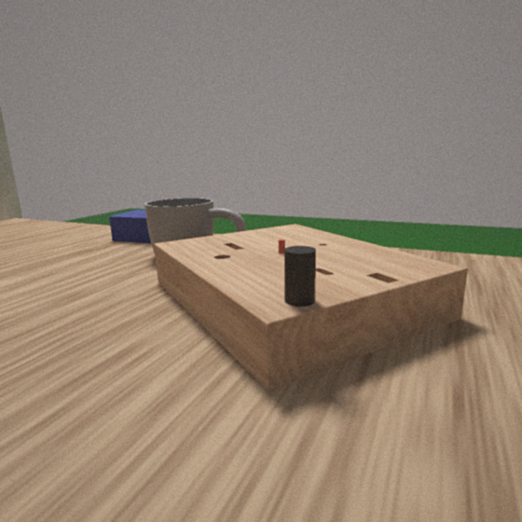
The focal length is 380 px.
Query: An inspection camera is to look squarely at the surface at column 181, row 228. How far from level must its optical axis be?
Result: 3°
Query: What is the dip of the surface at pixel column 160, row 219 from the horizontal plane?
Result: 88°
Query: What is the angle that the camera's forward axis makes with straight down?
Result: 74°
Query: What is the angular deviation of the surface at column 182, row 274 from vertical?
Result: 0°
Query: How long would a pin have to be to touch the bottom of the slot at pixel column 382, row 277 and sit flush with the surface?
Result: 4 mm
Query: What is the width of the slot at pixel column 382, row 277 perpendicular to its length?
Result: 10 mm
